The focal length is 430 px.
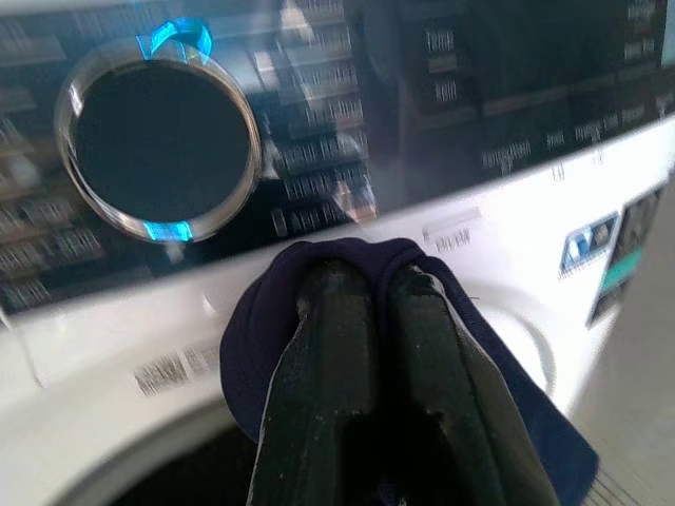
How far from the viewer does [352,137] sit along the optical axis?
158 millimetres

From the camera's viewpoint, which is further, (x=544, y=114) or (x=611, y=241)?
(x=611, y=241)

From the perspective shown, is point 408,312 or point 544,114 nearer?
point 408,312

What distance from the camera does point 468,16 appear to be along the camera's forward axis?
0.160 metres

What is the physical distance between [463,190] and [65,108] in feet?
0.495

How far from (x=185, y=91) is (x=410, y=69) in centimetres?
8.0

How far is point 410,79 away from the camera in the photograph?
0.158 meters

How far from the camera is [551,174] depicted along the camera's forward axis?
210mm

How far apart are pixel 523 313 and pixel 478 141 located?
133 millimetres

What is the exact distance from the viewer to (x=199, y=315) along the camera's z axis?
0.170 meters

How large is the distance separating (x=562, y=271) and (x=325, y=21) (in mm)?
200

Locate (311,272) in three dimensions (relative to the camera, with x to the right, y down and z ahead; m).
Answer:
(-0.007, 0.006, 0.105)

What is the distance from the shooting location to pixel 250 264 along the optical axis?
0.162 metres

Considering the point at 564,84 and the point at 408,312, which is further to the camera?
the point at 564,84

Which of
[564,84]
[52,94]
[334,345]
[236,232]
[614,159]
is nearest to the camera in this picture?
[334,345]

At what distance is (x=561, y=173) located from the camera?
0.698 ft

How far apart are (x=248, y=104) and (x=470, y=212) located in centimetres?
11.3

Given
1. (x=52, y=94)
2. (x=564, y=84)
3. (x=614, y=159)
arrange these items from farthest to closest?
(x=614, y=159), (x=564, y=84), (x=52, y=94)

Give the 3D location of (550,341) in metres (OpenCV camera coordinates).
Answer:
(0.148, 0.067, 0.302)

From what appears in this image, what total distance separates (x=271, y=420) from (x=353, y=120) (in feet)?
0.392

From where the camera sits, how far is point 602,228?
25.2 centimetres

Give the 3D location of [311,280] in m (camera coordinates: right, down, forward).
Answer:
(-0.007, 0.007, 0.096)

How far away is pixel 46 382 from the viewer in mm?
157
